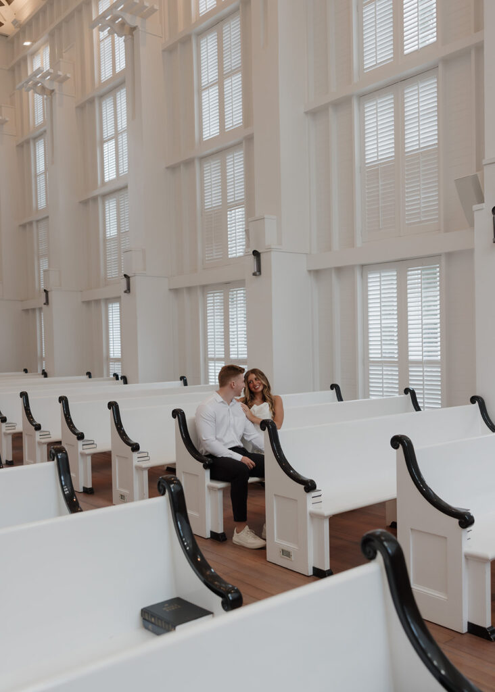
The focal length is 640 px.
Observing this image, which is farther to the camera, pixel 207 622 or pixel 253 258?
pixel 253 258

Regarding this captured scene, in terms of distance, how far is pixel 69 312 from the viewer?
14.4 m

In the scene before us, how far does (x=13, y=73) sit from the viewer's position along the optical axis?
17.3m

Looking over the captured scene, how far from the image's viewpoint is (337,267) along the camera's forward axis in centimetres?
851

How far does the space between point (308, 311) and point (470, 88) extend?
11.0ft

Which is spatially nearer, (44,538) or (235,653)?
(235,653)

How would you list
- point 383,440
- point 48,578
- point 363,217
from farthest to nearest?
1. point 363,217
2. point 383,440
3. point 48,578

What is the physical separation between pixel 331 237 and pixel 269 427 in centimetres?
451

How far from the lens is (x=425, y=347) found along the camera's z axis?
7.48 m

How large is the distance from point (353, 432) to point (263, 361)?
11.4ft

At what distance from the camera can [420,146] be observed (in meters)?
7.50

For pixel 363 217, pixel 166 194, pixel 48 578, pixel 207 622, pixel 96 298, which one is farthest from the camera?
pixel 96 298

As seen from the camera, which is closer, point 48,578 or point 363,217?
point 48,578

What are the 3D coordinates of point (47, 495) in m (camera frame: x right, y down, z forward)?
(-1.05, 0.78, 3.37)

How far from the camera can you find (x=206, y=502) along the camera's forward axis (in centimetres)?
536

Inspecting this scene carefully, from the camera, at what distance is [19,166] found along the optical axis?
1720cm

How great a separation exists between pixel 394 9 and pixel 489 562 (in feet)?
22.2

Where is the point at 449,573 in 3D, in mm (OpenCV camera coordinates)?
(1146, 1292, 3635)

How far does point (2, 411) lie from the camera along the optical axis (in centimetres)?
909

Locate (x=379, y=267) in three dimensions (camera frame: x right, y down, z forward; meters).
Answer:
(1.65, -0.99, 8.02)

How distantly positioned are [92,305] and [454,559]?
468 inches

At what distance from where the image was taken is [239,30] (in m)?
9.91

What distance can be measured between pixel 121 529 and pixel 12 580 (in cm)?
47
